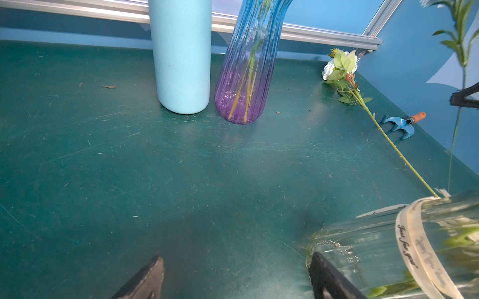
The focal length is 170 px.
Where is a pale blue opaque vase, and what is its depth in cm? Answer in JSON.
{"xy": [180, 19], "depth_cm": 20.6}
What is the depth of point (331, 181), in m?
0.306
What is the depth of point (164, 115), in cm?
30.0
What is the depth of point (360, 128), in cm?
42.6
